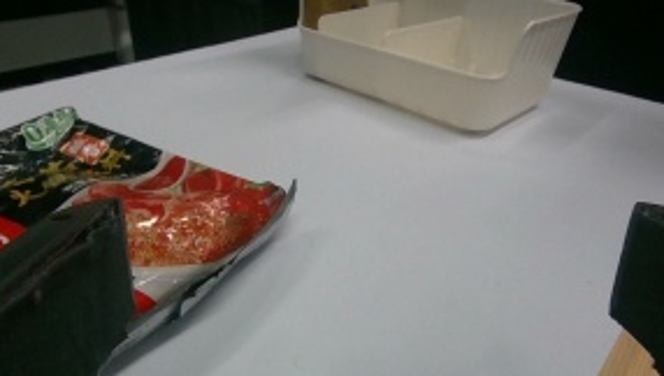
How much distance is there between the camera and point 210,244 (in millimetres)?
225

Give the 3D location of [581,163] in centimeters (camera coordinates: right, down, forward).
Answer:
(19.2, -1.9, 39.1)

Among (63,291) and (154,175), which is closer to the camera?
(63,291)

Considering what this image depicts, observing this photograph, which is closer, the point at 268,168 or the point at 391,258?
the point at 391,258

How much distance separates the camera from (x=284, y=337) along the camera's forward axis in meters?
0.224

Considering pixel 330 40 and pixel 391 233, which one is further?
pixel 330 40

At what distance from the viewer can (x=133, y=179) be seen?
11.35 inches

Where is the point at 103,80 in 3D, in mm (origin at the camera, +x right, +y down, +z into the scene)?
(-221, -104, 487)

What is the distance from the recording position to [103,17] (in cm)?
176.8

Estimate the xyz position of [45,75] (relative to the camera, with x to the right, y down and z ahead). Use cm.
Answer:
(-113.9, -44.6, 198.9)

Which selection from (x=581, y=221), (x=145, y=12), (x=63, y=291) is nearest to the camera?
(x=63, y=291)

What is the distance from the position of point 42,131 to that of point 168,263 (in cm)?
18.1

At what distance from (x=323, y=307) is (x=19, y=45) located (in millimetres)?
1777

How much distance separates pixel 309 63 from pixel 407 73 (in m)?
0.119

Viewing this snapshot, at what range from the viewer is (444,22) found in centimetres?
49.4

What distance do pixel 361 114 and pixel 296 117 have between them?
58 mm

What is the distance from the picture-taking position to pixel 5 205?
258mm

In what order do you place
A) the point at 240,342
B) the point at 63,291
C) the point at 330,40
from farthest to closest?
the point at 330,40
the point at 240,342
the point at 63,291

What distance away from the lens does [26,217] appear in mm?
250

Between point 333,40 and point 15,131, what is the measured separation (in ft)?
0.893

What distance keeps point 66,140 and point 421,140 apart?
26.0 centimetres

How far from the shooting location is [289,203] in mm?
275

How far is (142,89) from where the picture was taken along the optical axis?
473mm
